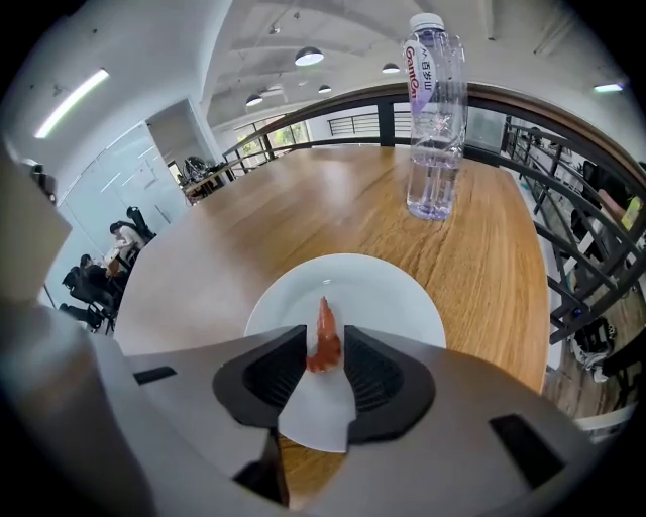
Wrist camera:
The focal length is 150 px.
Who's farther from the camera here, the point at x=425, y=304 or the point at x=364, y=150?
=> point at x=364, y=150
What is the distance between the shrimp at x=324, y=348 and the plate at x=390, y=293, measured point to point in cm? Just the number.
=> 6.4
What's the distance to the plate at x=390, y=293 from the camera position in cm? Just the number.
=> 10.9
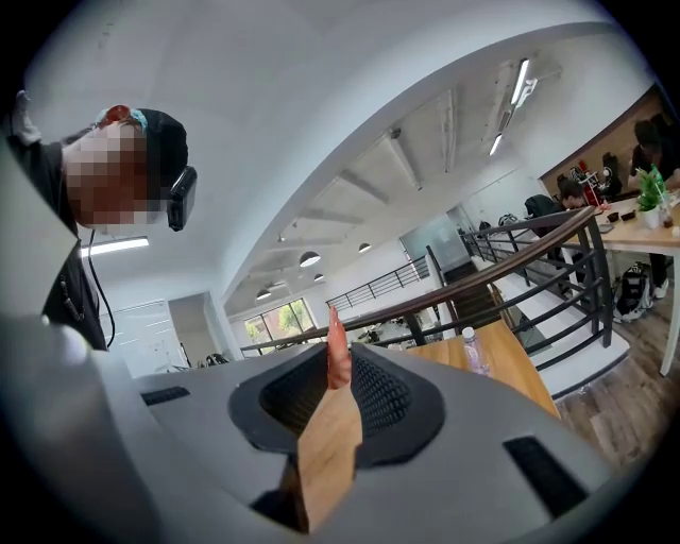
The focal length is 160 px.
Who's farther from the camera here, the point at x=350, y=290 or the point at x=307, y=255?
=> point at x=350, y=290
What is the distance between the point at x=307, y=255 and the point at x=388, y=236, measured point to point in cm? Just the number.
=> 422.5
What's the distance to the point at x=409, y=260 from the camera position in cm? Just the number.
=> 623.0
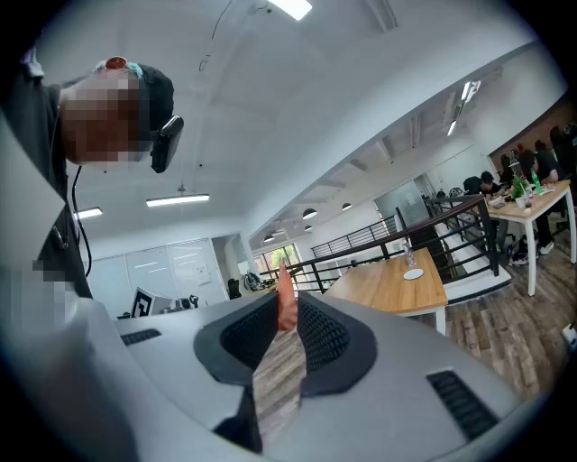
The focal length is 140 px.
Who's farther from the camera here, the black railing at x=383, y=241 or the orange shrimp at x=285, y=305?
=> black railing
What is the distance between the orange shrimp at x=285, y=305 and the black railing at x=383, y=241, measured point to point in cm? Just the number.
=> 169.0
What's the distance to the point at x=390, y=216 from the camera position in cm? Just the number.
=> 588.4
